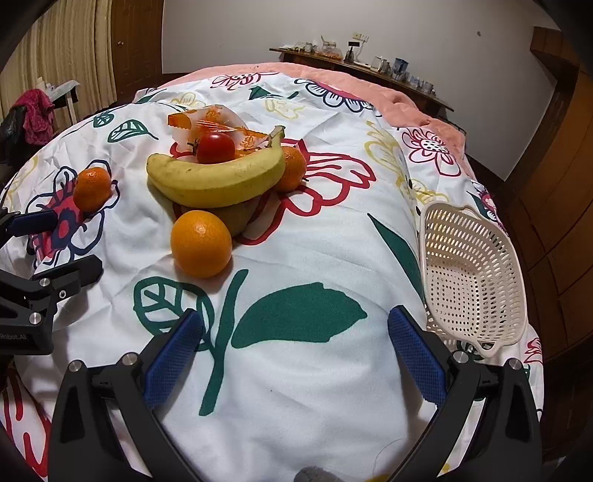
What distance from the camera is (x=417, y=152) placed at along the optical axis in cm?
43.7

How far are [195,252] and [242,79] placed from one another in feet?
2.031

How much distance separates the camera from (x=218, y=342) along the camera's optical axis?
0.302ft

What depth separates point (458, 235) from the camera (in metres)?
0.233

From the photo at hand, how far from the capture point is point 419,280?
0.146 metres

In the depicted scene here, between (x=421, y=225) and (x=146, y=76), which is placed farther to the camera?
(x=146, y=76)

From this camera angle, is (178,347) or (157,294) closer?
(178,347)

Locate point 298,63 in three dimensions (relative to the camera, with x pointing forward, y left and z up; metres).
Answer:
(1.842, -0.043, 1.915)

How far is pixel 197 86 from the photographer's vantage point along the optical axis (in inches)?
19.88

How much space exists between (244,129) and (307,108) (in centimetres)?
16.9

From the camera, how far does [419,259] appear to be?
7.18 inches

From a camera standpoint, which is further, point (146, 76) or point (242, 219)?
point (146, 76)

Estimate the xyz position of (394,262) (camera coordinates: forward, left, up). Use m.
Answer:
(0.135, -0.063, -0.011)

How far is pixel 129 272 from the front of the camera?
0.358 ft

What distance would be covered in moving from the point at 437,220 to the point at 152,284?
0.920 ft

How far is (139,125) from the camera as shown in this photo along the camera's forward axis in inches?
6.99

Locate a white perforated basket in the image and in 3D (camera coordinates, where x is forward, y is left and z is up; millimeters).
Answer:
(470, 274), at (252, -251, -43)

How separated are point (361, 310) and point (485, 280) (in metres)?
0.271
